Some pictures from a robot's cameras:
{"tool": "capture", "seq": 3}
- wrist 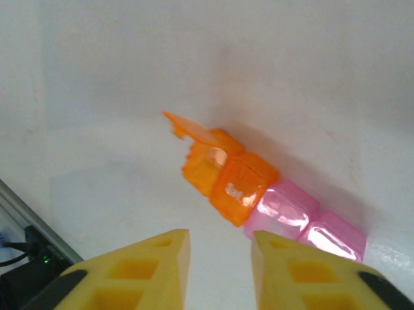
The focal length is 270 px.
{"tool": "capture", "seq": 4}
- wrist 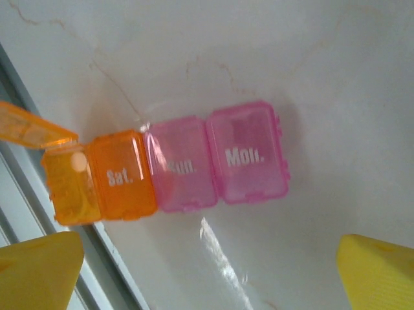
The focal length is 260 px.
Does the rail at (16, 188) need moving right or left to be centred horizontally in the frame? right
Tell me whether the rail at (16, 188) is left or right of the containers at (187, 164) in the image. left
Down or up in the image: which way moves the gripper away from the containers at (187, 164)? down
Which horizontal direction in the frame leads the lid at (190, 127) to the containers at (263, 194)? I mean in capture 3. right
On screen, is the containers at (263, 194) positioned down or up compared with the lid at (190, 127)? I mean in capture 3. down
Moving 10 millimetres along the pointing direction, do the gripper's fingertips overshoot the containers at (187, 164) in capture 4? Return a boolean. false
